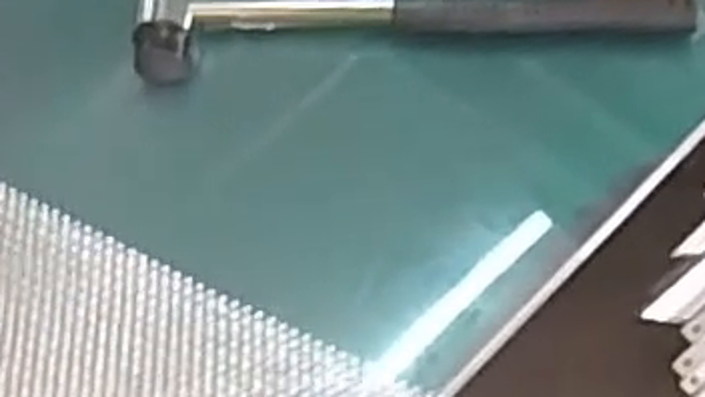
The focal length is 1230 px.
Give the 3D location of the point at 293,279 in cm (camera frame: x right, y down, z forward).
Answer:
(-5.5, 7.5, 115.3)

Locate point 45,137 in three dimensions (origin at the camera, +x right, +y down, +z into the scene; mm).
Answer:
(-269, -54, 1075)

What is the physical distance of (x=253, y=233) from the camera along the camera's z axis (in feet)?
3.74

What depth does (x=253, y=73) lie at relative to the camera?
3.674 ft

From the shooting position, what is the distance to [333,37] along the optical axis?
54.1 cm

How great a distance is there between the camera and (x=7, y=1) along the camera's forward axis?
103.9 centimetres

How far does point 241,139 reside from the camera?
1.12m

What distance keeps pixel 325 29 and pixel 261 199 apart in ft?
1.99

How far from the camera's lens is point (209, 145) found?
1122 mm

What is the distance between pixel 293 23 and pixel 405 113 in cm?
57.9

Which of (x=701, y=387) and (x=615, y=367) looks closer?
(x=701, y=387)

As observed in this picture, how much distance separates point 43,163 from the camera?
1.08 metres

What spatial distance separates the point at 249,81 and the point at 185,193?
0.12 m

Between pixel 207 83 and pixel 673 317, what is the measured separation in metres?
0.56

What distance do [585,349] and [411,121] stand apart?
0.835 ft

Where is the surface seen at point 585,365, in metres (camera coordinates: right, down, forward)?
(0.205, 0.147, 1.088)

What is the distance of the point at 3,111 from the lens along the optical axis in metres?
1.06

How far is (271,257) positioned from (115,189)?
158mm

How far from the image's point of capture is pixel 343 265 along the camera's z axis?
1.16 metres
